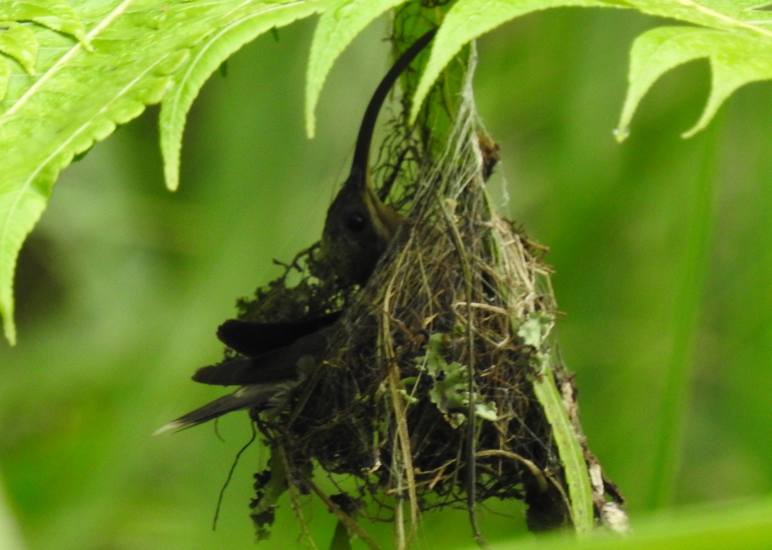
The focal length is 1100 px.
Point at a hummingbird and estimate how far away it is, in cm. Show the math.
Pixel: (344, 257)
Opposite edges: (186, 427), (433, 33)
Size in pixels = √((433 - 186)² + (427 - 33)²) = 465 px
Real size ≈ 9.3 cm
Depth = focal length · real size / size in pixels = 1100 · 9.3 / 465 = 22.0 cm
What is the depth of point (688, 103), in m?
0.290
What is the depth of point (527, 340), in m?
0.205
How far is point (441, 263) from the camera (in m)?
0.211
